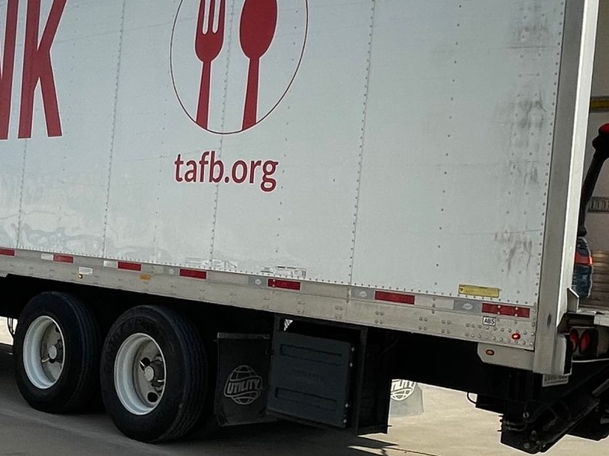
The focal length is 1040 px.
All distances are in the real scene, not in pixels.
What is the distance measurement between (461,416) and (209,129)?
464 centimetres

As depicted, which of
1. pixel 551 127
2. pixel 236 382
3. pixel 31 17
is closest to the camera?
pixel 551 127

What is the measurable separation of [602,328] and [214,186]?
9.31 feet

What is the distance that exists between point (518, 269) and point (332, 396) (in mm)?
1693

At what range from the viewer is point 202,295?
728 centimetres

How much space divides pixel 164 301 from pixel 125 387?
739 millimetres

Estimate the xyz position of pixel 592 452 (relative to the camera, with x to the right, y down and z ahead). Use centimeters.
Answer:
(246, 193, 889)

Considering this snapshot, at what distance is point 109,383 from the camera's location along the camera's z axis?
810cm

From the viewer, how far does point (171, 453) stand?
753cm

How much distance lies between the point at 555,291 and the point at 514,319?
27 centimetres

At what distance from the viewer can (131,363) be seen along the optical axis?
810cm

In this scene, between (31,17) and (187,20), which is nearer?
(187,20)

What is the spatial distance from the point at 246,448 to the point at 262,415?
0.39 metres

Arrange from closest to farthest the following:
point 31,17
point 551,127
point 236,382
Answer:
1. point 551,127
2. point 236,382
3. point 31,17

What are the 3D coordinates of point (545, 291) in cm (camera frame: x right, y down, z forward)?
(124, 33, 540)

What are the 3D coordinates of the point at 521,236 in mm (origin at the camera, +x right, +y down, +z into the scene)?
(1137, 50, 5504)

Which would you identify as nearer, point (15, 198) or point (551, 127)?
point (551, 127)

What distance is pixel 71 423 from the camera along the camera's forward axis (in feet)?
27.4

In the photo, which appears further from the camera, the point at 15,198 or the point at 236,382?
the point at 15,198

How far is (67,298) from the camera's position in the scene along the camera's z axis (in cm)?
866

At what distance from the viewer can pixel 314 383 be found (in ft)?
22.2

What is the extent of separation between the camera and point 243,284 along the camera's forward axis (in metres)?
6.98

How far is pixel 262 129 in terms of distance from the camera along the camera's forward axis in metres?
6.94
